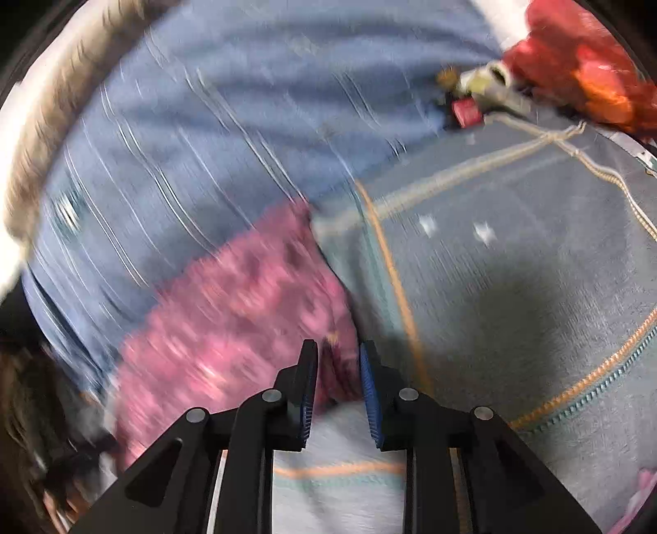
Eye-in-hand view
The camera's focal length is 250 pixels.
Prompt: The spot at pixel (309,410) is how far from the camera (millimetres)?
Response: 79

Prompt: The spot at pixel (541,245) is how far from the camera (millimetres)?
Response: 114

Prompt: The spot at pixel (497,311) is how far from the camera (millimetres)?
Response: 114

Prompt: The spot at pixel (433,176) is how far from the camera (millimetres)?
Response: 208

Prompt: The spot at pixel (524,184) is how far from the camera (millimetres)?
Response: 141

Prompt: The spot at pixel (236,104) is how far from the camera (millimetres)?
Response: 251

